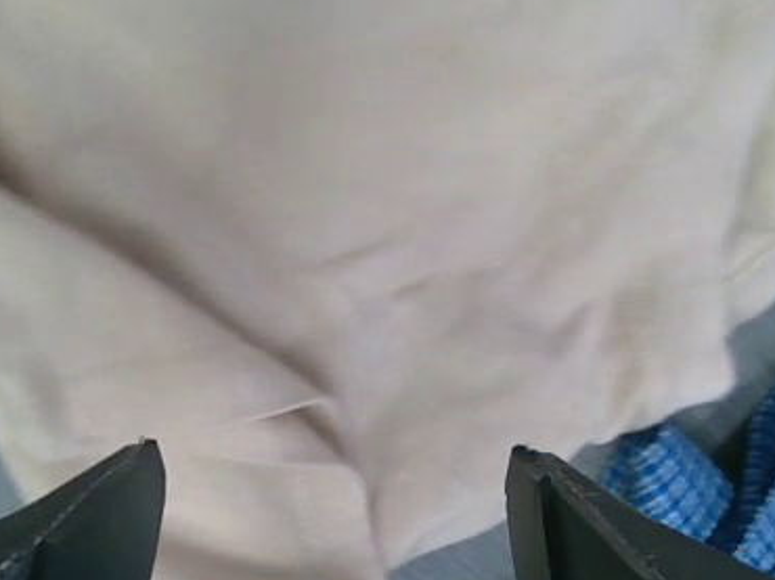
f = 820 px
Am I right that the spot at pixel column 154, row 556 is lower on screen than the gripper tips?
yes
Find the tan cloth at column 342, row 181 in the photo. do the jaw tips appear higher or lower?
lower
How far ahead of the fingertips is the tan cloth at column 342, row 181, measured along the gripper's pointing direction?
11 cm
